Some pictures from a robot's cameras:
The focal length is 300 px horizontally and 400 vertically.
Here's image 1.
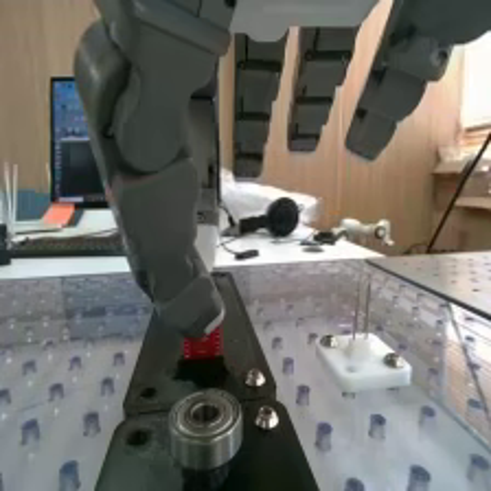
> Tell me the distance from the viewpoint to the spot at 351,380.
Estimated at 14.7 cm.
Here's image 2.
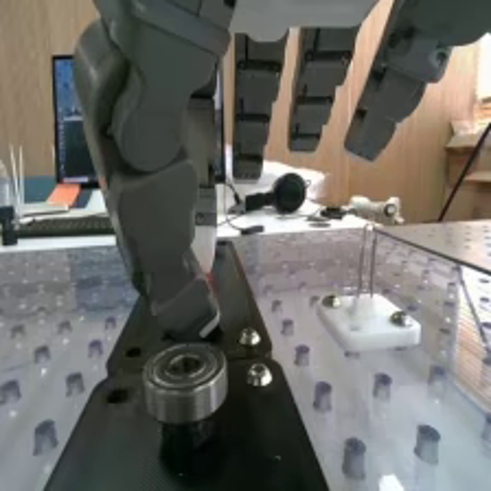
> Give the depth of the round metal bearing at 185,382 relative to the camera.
Its depth is about 7.9 cm.
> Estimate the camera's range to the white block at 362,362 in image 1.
The white block at 362,362 in image 1 sits about 15.7 cm away.
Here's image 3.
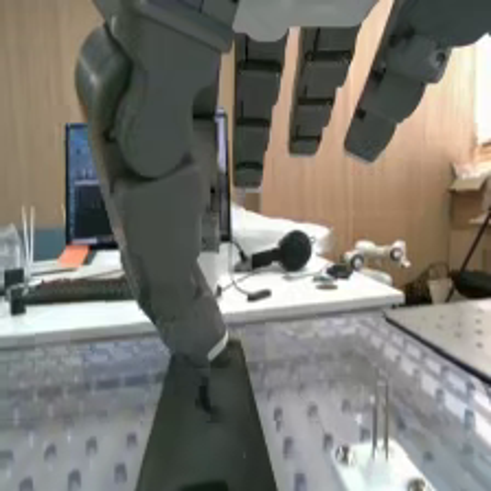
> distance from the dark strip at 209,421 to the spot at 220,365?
It comes to 7.1 cm.
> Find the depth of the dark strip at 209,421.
Looks like 19.1 cm.
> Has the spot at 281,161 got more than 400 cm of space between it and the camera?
no
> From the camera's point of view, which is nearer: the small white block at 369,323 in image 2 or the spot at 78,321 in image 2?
The small white block at 369,323 in image 2, it seems.
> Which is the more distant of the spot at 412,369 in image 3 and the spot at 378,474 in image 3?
The spot at 412,369 in image 3 lies farther out.
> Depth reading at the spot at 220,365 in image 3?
The spot at 220,365 in image 3 sits about 26.2 cm away.
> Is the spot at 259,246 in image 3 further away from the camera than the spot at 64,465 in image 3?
yes
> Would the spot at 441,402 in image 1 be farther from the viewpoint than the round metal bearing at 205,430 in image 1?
yes
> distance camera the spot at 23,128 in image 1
It's roughly 231.1 cm from the lens.
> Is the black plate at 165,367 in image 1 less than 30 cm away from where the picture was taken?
yes
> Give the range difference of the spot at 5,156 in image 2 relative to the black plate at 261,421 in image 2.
That's about 221.9 cm.
